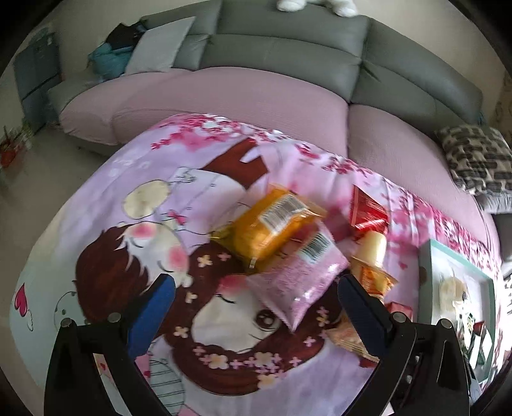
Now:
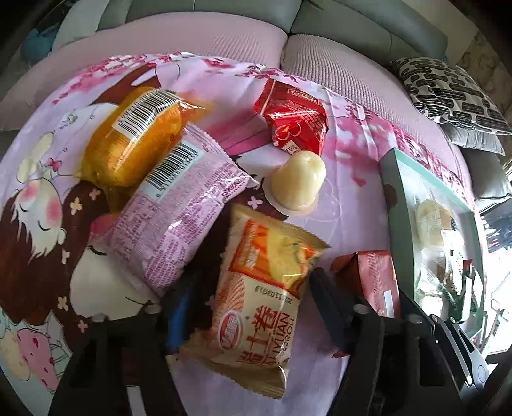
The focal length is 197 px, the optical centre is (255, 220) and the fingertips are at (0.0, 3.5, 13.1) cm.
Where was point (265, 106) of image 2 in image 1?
[354, 218]
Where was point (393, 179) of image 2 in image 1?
[426, 263]
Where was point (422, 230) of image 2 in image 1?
[442, 300]
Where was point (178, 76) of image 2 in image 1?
[281, 163]
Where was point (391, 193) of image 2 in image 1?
[423, 273]
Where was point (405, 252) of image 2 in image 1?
[426, 317]
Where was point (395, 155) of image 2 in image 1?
[430, 245]
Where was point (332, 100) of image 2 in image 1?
[390, 194]
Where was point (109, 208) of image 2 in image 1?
[244, 270]
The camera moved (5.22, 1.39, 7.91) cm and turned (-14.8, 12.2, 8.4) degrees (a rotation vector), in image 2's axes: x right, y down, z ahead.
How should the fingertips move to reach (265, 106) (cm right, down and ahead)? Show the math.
In image 1: (354, 218)
Lens distortion: too large to triangulate
Depth by eye ≈ 12.2 cm
Right of the camera ≈ 0.7 cm
Down from the camera ≈ -8.0 cm
From the fingertips = (right, down, depth) − fingertips = (0.7, -8.0, 12.2) − (0.0, 3.5, 13.1) = (0.7, -11.5, -0.9) cm
Between the fingers? no
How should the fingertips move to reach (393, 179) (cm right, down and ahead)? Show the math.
In image 1: (426, 263)
Lens distortion: too large to triangulate
Depth by eye ≈ 16.1 cm
Right of the camera ≈ 14.0 cm
Down from the camera ≈ -4.2 cm
From the fingertips = (right, down, depth) − fingertips = (14.0, -4.2, 16.1) − (0.0, 3.5, 13.1) = (14.0, -7.7, 3.0) cm
Between the fingers? no
